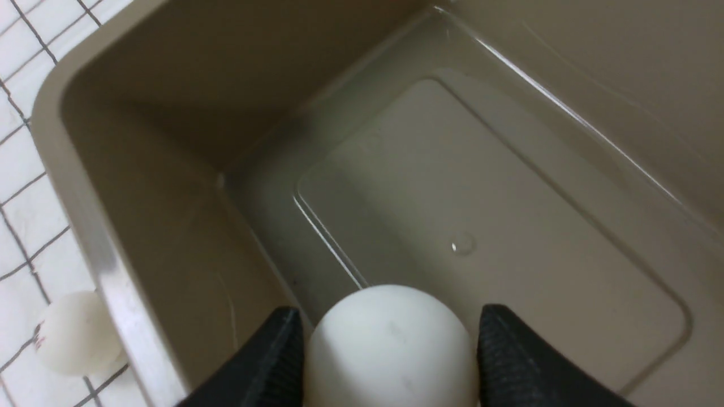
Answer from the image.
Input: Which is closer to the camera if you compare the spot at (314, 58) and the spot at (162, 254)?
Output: the spot at (162, 254)
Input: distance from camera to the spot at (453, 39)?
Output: roughly 11 inches
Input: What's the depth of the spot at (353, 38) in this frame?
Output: roughly 11 inches
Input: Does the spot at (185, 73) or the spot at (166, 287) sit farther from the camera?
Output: the spot at (185, 73)
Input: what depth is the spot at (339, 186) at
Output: roughly 10 inches
